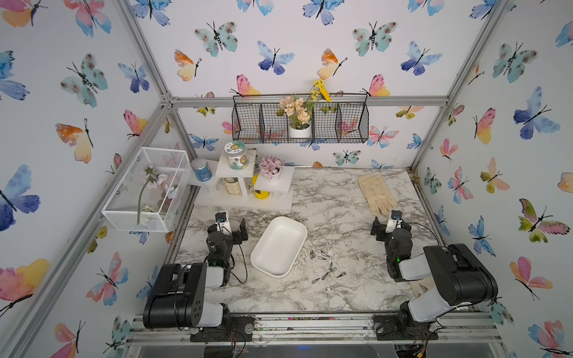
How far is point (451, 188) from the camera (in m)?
0.974
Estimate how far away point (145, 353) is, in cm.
72.6
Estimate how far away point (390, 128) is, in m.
1.086
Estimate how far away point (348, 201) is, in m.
1.096
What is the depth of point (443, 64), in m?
0.855
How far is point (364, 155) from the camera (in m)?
1.190
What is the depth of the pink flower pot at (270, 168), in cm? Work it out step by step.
True size ≈ 9.5 cm
Edge pixels: (258, 164), (281, 171)
Apparent size = √((281 - 258)² + (171 - 164)²) = 24 px
Focal length ≈ 220 px
Depth = focal length × true size / apparent size = 220 × 9.5 / 24 = 87.1 cm
